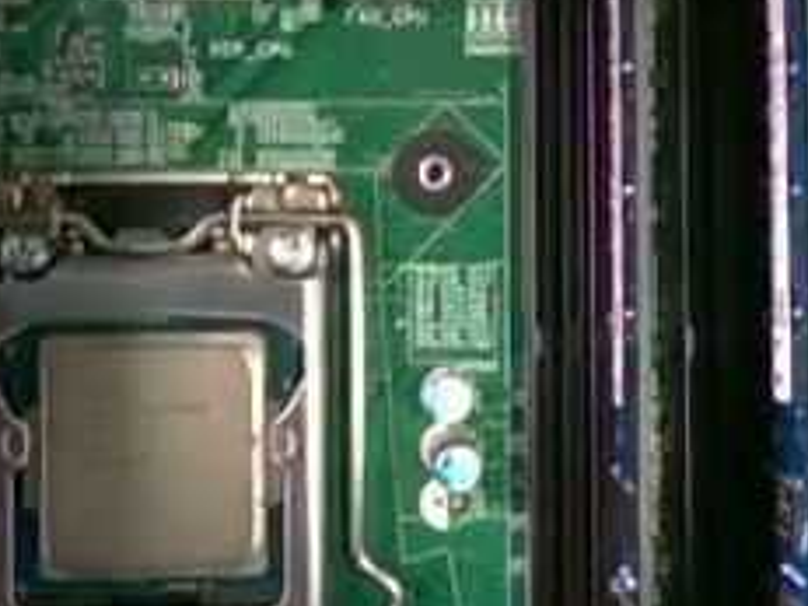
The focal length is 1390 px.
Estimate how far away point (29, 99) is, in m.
0.19
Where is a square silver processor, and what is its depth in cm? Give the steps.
Pixel: (152, 418)
Opposite edges: (153, 334), (153, 579)
Apparent size = 579 - 334 = 245 px
True size ≈ 3.2 cm
Depth = focal length * true size / apparent size = 1390 * 3.2 / 245 = 18.2 cm
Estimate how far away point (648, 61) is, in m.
0.18
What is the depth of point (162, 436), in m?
0.18
